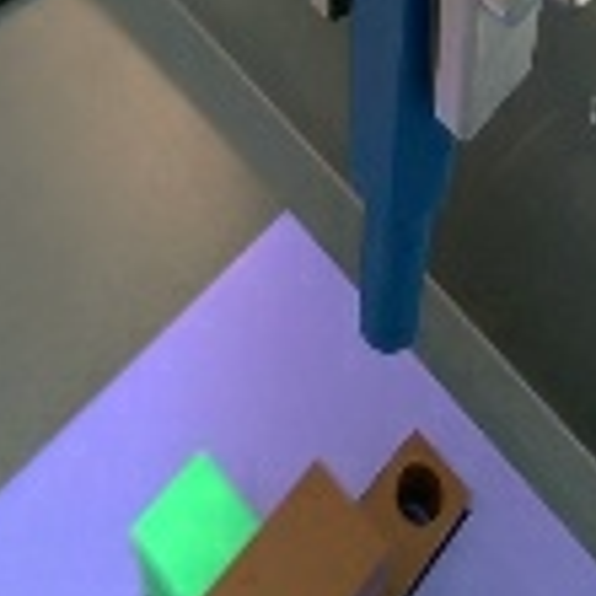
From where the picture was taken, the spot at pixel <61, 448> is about 34.2 centimetres away.
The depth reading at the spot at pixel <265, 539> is 24.7 centimetres.
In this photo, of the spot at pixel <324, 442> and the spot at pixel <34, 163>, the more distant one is the spot at pixel <34, 163>.
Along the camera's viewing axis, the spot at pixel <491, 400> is 41.5 centimetres out.
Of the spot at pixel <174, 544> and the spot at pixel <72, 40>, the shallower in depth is the spot at pixel <174, 544>.
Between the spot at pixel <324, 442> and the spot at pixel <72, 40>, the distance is 26.8 centimetres.
